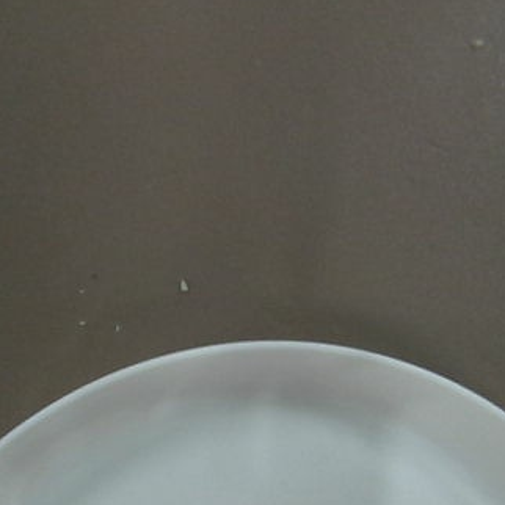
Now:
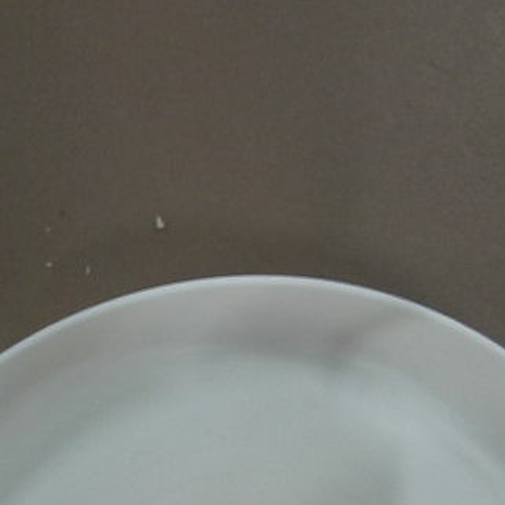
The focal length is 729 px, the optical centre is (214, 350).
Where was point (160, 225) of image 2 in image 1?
[184, 287]
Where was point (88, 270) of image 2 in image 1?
[117, 329]
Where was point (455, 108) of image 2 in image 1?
[455, 183]
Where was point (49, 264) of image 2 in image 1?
[82, 323]
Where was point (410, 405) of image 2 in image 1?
[412, 457]
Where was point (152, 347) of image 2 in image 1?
[176, 402]
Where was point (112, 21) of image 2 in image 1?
[142, 103]
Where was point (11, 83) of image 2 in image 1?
[51, 159]
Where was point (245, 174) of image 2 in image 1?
[262, 243]
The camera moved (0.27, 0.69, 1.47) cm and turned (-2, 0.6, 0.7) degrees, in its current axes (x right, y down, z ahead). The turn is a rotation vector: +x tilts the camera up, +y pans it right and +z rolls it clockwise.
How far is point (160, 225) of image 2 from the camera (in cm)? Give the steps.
Same point in image 1: (184, 287)
Lens distortion: small
With the camera's turn undone = (184, 287) rotated by (2, -0.6, -0.7) degrees = (175, 262)
Disparity in y = 262 - 225 = 37 px
Pixels from centre = 262 - 350 = -88 px
Depth = (focal length * move down - pixels from centre * move ahead) / disparity = (729 * 0.69 - (-88) * 1.47) / 37 = (503.01 - (-129.36)) / 37 = 632.37 / 37 = 17.1 cm
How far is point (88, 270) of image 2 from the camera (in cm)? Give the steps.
Same point in image 1: (117, 329)
Lens distortion: small
With the camera's turn undone = (117, 329) rotated by (2, -0.6, -0.7) degrees = (109, 305)
Disparity in y = 305 - 270 = 35 px
Pixels from centre = 305 - 350 = -45 px
Depth = (focal length * move down - pixels from centre * move ahead) / disparity = (729 * 0.69 - (-45) * 1.47) / 35 = (503.01 - (-66.15)) / 35 = 569.16 / 35 = 16.3 cm
